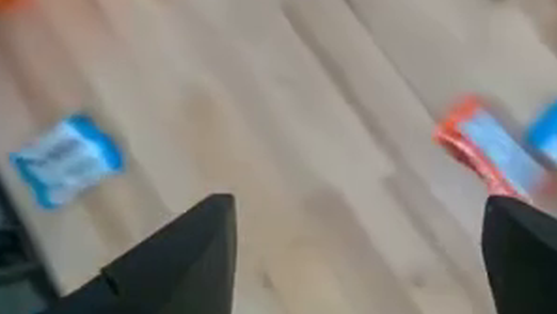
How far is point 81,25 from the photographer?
21.99 inches

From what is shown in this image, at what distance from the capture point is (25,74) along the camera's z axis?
589 mm

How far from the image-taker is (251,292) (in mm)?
486

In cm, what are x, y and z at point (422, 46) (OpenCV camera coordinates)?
(10.2, -7.8, 42.3)

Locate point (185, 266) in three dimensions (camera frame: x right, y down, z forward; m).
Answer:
(-0.012, 0.014, 0.079)

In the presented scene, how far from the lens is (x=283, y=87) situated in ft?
1.55

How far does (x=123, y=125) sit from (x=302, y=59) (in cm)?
17.6

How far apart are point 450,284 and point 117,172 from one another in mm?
295

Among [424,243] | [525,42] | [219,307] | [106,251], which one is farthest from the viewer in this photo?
[106,251]

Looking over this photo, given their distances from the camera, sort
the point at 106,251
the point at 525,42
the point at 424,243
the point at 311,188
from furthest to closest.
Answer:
1. the point at 106,251
2. the point at 311,188
3. the point at 424,243
4. the point at 525,42

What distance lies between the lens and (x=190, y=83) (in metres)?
0.51

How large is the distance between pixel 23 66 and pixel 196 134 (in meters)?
0.20

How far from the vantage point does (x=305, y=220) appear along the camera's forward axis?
18.30 inches

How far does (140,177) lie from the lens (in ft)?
1.75

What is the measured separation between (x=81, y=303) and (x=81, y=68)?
521 millimetres

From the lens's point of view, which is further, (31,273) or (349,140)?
(31,273)

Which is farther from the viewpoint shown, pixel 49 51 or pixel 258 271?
pixel 49 51

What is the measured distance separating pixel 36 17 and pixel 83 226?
0.20m

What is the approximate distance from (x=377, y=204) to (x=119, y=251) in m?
0.24

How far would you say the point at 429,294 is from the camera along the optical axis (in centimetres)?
42.4

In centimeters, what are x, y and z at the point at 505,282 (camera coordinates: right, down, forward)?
(3.6, 2.0, 9.6)

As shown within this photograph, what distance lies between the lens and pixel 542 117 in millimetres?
388

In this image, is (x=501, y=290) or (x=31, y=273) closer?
(x=501, y=290)
